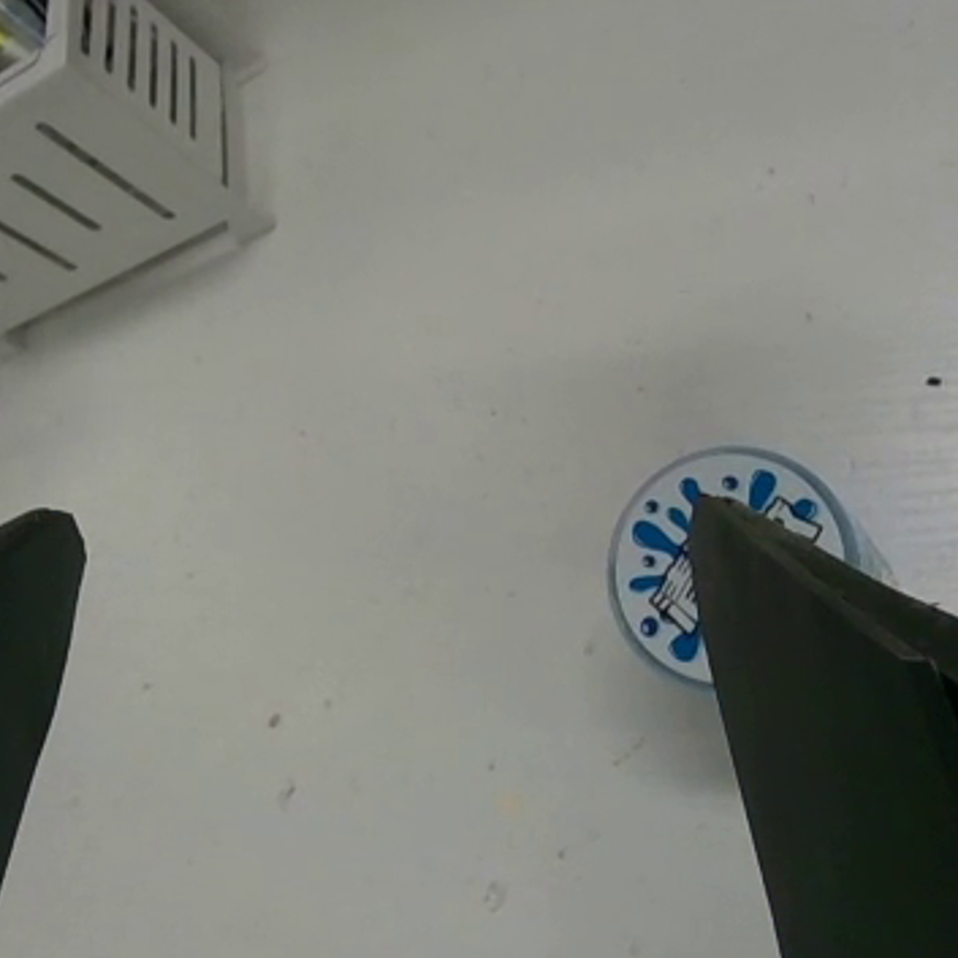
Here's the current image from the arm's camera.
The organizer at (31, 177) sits 34.4 centimetres from the gripper's fingertips.
